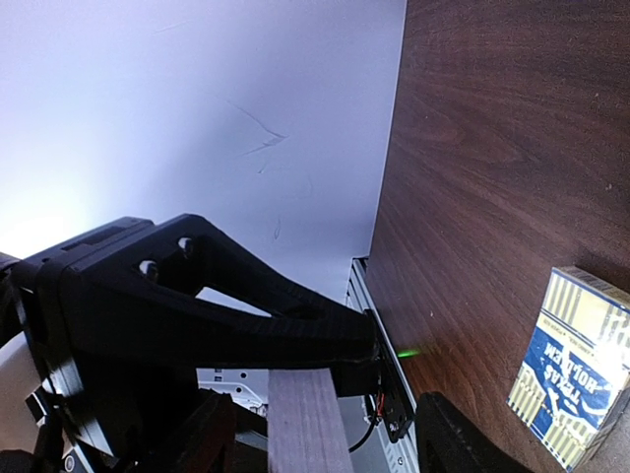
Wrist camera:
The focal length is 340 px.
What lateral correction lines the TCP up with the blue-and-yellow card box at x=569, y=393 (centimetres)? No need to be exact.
12 centimetres to the right

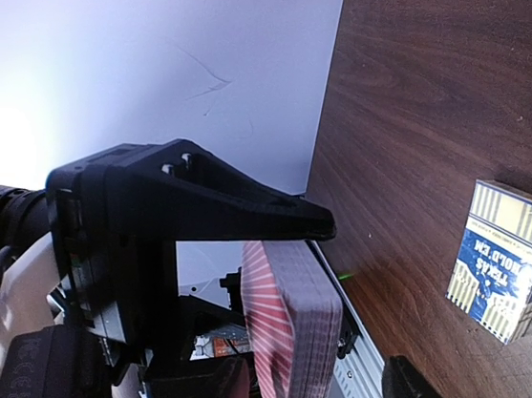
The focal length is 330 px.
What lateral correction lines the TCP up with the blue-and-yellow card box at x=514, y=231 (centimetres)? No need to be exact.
12 centimetres to the right

